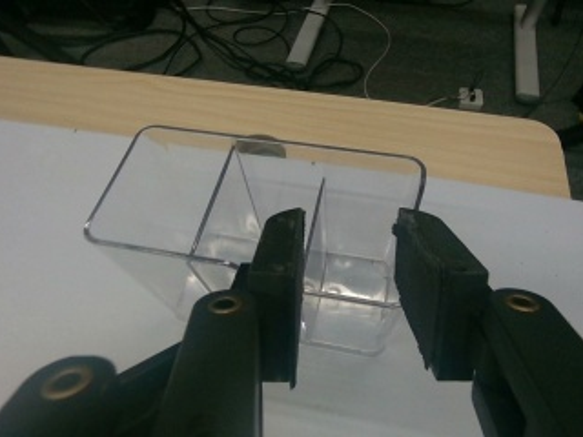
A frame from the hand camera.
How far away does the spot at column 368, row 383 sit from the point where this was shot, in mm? 213 mm.
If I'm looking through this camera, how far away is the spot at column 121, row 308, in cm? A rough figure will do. 25 cm.
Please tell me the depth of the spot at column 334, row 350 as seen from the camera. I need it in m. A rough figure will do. 0.22 m.
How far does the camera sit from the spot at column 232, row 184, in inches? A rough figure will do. 7 in.
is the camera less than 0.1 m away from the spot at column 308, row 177 No.
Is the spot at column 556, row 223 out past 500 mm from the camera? No.
